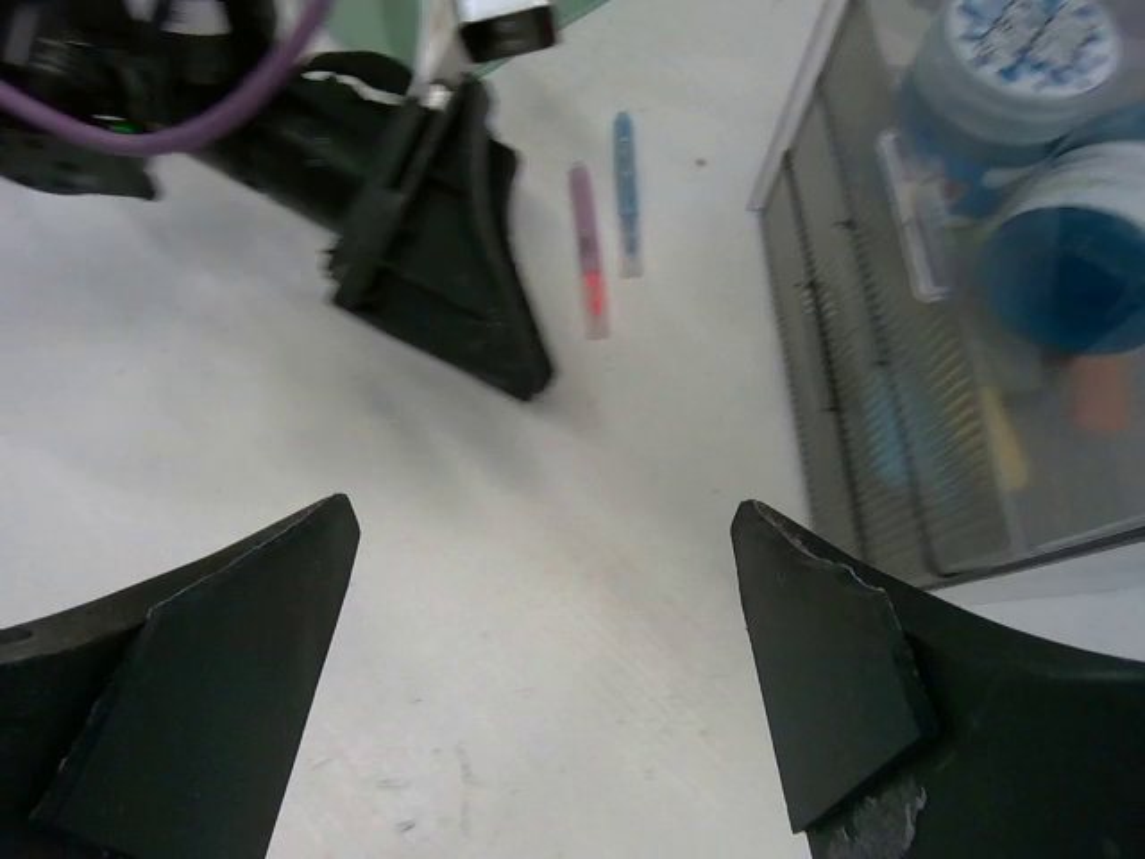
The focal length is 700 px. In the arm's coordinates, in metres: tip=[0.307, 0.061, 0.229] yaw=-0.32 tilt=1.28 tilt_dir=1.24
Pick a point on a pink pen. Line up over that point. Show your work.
Pink pen: pixel (578, 178)
Where the gripper would land: (543, 636)
Offset right in the picture: about 0.015 m
Offset up in the picture: about 0.278 m
Picture right, in the arm's axes = (cos(yaw), sin(yaw)) = (cos(-0.32), sin(-0.32)) = (0.949, -0.315)
Picture up, in the arm's axes = (-sin(yaw), cos(yaw)) = (0.315, 0.949)
Move = offset right * picture right + offset up * picture up = 0.015 * (0.949, -0.315) + 0.278 * (0.315, 0.949) = (0.102, 0.259) m
New position = tip + move = (0.307, 0.061) + (0.102, 0.259) = (0.409, 0.320) m
Length of the move = sqrt(0.102^2 + 0.259^2) = 0.278 m
Lined up to begin with (within 0.02 m)? 0.278 >= 0.02, so no
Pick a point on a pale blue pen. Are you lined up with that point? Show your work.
Pale blue pen: pixel (621, 129)
Where the gripper would land: (543, 636)
Offset right in the picture: about 0.043 m
Offset up in the picture: about 0.316 m
Picture right, in the arm's axes = (cos(yaw), sin(yaw)) = (cos(-0.32), sin(-0.32)) = (0.949, -0.315)
Picture up, in the arm's axes = (-sin(yaw), cos(yaw)) = (0.315, 0.949)
Move = offset right * picture right + offset up * picture up = 0.043 * (0.949, -0.315) + 0.316 * (0.315, 0.949) = (0.140, 0.286) m
New position = tip + move = (0.307, 0.061) + (0.140, 0.286) = (0.447, 0.347) m
Length of the move = sqrt(0.140^2 + 0.286^2) = 0.318 m
Lined up (within 0.02 m)? 0.318 >= 0.02, so no
